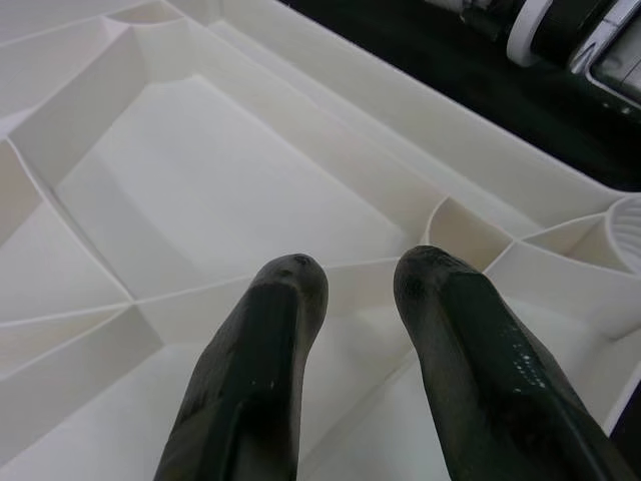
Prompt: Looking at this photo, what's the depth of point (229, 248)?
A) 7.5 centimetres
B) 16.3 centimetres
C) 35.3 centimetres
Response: B

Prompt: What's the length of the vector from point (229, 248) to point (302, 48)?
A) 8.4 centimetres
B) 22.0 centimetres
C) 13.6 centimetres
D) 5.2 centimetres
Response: C

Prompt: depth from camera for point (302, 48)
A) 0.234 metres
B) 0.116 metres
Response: A

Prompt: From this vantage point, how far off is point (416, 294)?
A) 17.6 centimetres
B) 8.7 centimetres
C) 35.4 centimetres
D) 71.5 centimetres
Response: B

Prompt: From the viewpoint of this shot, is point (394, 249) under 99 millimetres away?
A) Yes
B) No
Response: B

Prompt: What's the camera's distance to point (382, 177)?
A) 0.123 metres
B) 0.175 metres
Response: B

